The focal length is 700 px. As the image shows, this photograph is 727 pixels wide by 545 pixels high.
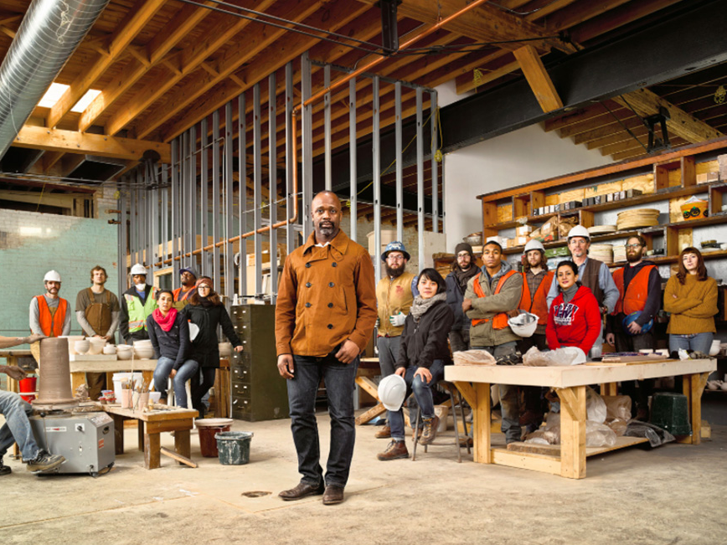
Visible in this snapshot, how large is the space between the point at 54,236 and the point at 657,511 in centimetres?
1149

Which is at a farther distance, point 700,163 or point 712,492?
point 700,163

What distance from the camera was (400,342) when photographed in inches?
227

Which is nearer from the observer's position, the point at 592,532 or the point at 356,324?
the point at 592,532

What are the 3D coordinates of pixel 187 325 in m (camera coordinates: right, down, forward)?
(-1.64, 0.49, 6.42)

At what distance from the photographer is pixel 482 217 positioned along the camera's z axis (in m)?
9.72

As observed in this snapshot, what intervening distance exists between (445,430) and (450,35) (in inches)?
172

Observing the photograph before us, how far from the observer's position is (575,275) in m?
5.42

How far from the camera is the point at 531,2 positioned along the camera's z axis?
728cm

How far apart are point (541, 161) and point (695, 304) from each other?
186 inches

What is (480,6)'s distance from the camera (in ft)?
22.6

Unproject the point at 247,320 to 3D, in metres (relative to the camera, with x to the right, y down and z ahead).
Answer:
(-1.27, 0.52, 7.55)

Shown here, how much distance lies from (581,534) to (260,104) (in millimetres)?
7358

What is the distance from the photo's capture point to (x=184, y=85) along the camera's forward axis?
9842mm

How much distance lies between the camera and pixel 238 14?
5.68 metres

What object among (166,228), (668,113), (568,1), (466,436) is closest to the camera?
(466,436)

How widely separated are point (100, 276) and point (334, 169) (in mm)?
4704

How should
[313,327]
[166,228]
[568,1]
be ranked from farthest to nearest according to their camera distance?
[166,228] → [568,1] → [313,327]

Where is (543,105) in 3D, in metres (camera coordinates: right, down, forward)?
(2.01, -1.88, 7.83)

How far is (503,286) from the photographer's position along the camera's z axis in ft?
18.6

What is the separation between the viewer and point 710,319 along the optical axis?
6.55 metres

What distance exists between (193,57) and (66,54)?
92.2 inches
